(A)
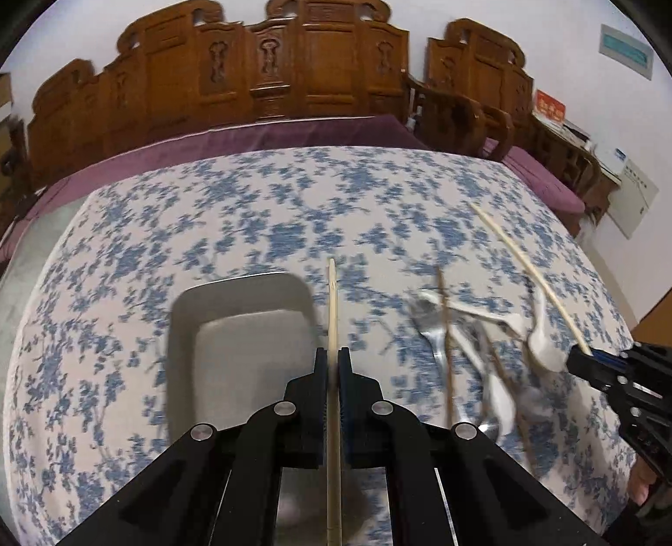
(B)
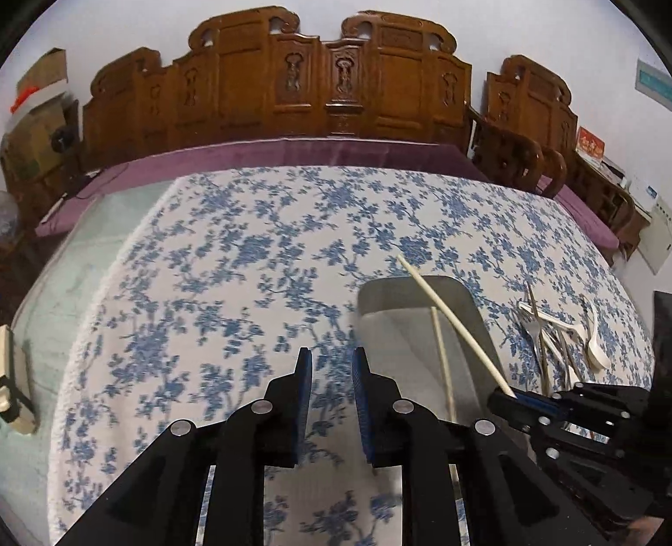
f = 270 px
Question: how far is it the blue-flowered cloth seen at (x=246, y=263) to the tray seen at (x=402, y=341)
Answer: roughly 22.0 cm

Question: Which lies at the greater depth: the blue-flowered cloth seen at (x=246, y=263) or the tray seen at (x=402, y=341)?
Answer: the blue-flowered cloth

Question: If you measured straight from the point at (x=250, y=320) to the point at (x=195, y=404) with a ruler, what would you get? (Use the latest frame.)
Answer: roughly 11.1 cm

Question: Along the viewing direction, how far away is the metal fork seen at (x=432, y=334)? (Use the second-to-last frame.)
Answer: roughly 25.2 cm

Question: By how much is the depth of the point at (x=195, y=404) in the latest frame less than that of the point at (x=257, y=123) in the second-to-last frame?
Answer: 72.3 cm

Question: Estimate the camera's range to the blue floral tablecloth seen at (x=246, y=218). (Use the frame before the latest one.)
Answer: roughly 35.2 cm

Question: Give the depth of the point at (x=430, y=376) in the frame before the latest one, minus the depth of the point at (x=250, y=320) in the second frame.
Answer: -5.9 cm

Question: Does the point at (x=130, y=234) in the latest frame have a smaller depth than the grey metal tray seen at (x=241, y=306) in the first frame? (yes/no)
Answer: no

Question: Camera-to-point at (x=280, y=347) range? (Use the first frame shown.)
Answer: roughly 23.2 cm

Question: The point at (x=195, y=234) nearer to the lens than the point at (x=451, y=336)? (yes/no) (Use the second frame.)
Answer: no

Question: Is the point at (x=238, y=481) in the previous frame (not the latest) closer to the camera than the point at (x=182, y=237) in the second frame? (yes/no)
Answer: yes

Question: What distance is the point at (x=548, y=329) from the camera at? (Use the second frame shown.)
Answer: roughly 27.9 cm

